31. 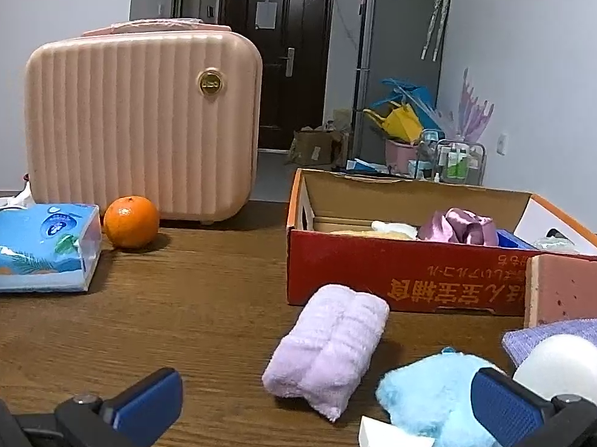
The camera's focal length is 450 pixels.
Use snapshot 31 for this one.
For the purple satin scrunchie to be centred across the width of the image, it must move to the left.
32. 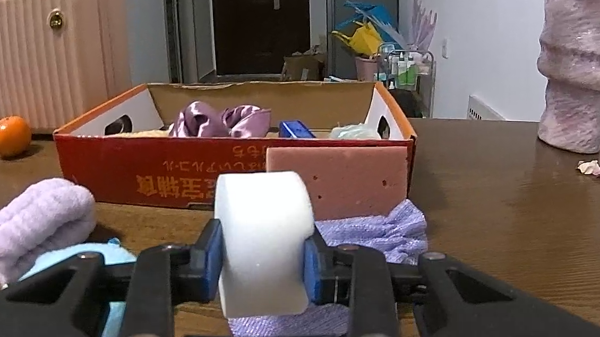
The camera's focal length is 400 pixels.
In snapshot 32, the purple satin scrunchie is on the left.
